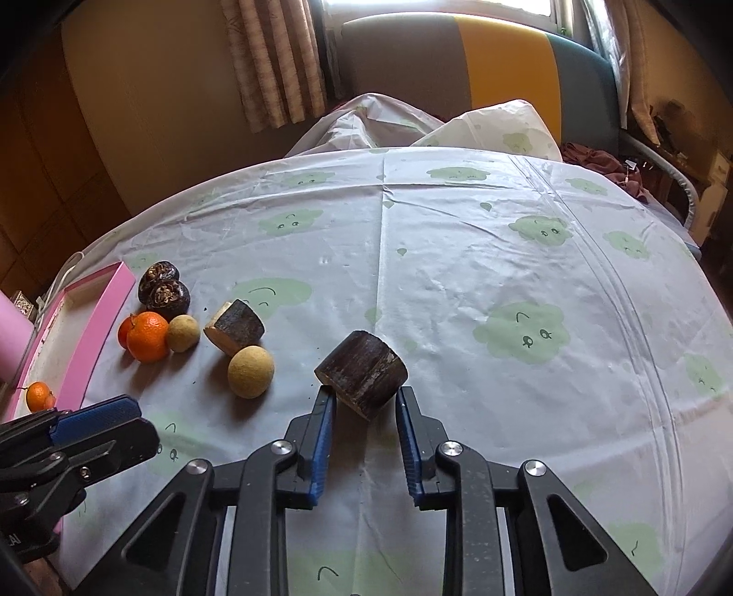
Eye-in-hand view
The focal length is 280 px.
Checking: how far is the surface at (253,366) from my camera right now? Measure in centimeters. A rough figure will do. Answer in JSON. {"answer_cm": 14}
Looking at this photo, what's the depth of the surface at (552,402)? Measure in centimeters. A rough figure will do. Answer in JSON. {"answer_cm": 12}
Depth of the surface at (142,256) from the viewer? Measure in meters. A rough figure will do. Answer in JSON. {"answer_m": 0.28}
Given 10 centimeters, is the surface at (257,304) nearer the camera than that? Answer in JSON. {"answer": false}
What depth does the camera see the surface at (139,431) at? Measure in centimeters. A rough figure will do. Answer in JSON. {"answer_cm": 8}
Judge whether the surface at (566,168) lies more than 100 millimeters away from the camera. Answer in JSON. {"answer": true}
